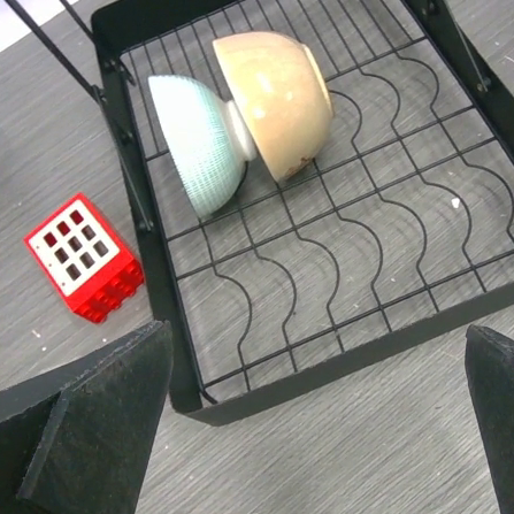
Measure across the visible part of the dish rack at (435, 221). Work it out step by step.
True size ≈ 28.3 cm
Edges: (131, 207), (484, 62)
Size in pixels = √((484 - 131)² + (207 - 62)²) = 382 px
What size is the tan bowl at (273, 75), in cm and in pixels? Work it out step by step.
True size ≈ 9.8 cm
Edges: (254, 31), (308, 161)
Size in pixels = √((308 - 254)² + (161 - 31)²) = 141 px
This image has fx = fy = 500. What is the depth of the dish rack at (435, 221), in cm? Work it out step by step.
Distance = focal length × true size / size in pixels = 500 × 28.3 / 382 = 37.0 cm
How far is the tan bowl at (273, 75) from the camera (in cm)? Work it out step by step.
Distance = focal length × true size / size in pixels = 500 × 9.8 / 141 = 34.8 cm
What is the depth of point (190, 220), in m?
0.437
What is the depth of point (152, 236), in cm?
38.2
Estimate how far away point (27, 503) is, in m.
0.078
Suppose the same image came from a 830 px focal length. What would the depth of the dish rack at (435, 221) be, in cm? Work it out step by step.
Distance = focal length × true size / size in pixels = 830 × 28.3 / 382 = 61.5 cm
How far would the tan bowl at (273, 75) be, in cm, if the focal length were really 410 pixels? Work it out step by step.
Distance = focal length × true size / size in pixels = 410 × 9.8 / 141 = 28.5 cm
